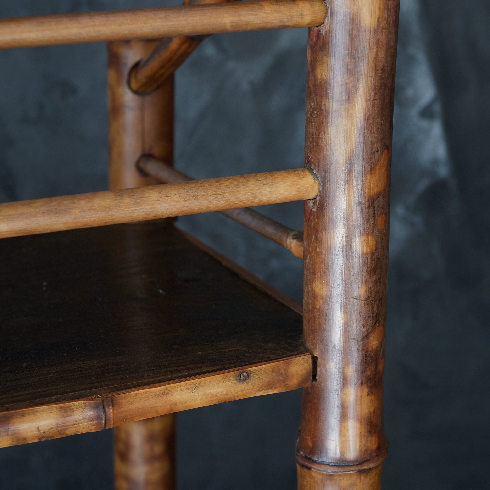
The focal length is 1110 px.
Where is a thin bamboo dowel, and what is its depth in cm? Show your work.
Pixel: (236, 215)
Endpoints: (140, 159), (302, 247)
Apparent size = √((302 − 140)² + (247 − 159)²) = 184 px
Physical size ≈ 9.0 cm
Depth = focal length × physical size / apparent size = 1110 × 9.0 / 184 = 54.3 cm
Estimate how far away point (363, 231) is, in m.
0.457
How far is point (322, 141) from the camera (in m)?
0.450
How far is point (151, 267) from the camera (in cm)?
59.7
